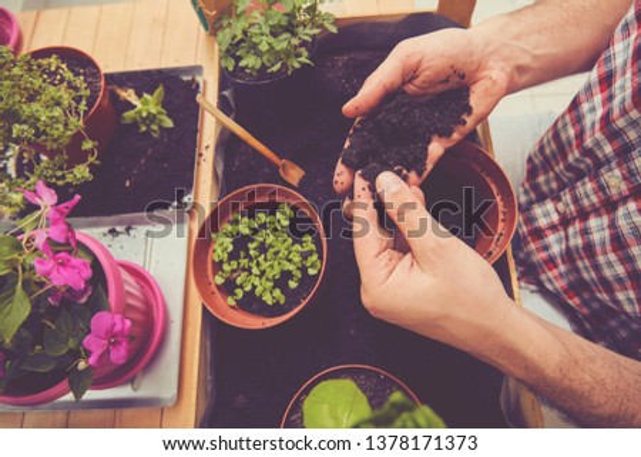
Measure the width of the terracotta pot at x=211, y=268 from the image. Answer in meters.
0.140 m
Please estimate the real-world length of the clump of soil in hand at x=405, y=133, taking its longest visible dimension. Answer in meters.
0.137 m
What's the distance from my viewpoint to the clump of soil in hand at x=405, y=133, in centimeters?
54.6 cm
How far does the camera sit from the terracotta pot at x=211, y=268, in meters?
0.549 m
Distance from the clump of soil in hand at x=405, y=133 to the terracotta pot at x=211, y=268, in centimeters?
22.9 cm
